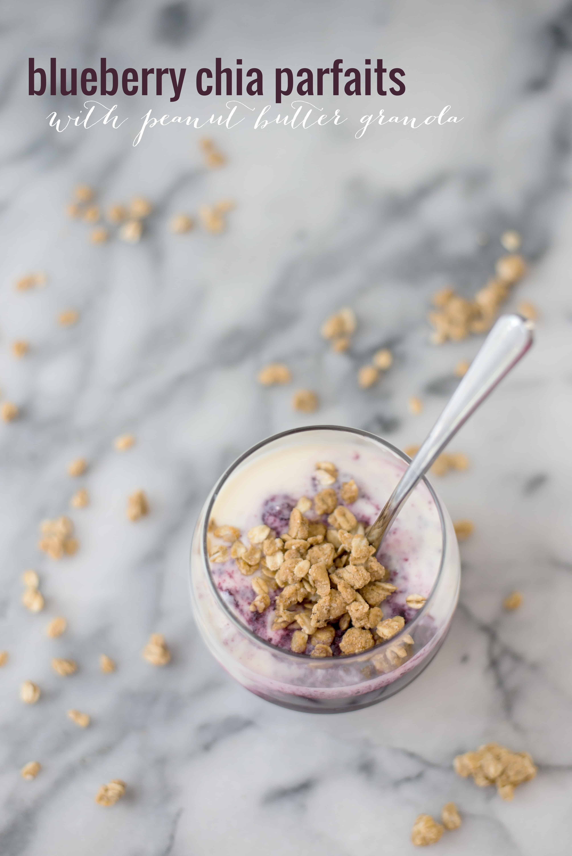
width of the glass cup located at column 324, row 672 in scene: 9.0 centimeters
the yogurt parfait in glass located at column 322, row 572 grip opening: 9.4 centimeters
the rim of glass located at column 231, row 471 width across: 7.9 centimeters
